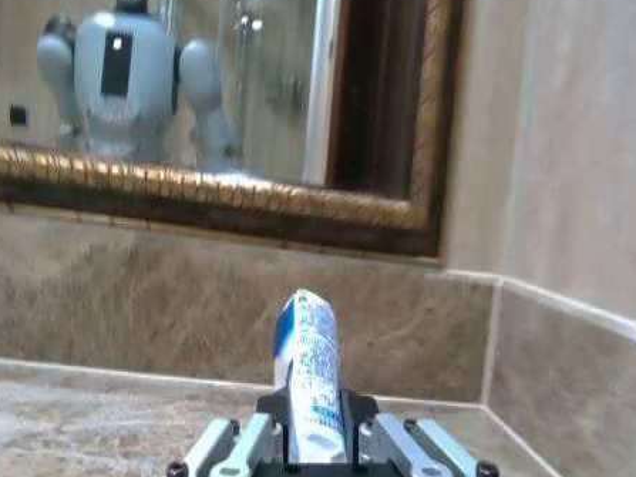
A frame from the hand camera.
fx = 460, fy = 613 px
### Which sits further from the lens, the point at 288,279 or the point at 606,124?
the point at 288,279

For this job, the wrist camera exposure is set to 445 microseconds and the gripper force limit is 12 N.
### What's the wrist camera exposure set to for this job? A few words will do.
445 microseconds

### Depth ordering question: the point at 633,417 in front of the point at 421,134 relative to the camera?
yes

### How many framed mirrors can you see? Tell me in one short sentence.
There is one framed mirror.

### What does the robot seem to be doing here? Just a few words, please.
Holding a tube over a bathroom counter

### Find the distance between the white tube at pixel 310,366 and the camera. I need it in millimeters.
218 mm

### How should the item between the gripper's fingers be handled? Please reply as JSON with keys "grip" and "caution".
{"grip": "gentle but steady, around the body", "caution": "avoid squeezing hard, as it could deform or leak"}

